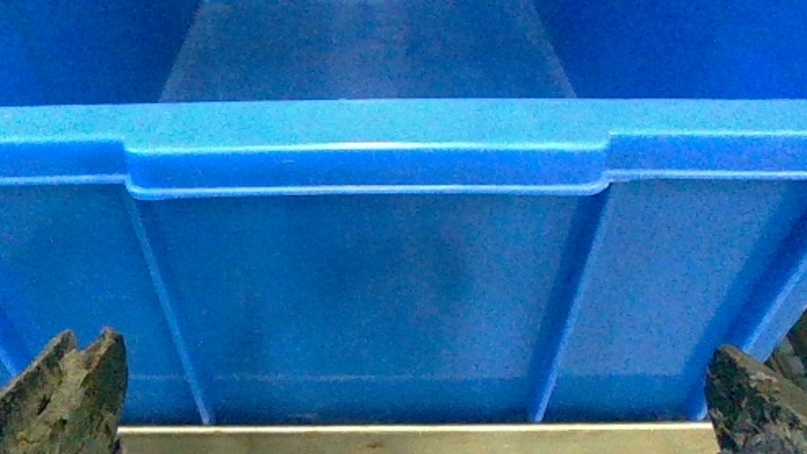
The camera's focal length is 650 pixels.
**side-to-side offset of the blue box @ (x=256, y=131) from fingertips
1: right by 3.4 cm
2: left by 3.4 cm**
2

**What is the projected distance from the fingertips to the blue box @ (x=256, y=131) along the approach direction?
1: 6.9 cm
2: 2.3 cm
3: 4.0 cm
4: 1.4 cm**
1

